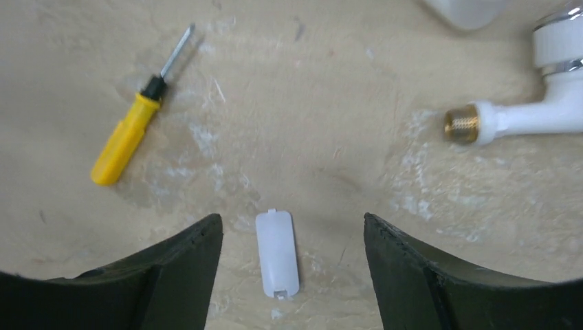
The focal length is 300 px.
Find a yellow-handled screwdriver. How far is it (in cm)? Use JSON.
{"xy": [126, 137], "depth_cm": 22.7}
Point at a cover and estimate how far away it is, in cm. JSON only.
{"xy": [278, 254], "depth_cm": 21.7}
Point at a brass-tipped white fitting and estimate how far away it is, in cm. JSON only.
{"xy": [523, 117], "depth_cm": 17.1}
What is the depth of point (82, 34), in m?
0.25
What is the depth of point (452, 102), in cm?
19.9
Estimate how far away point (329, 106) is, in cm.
21.4
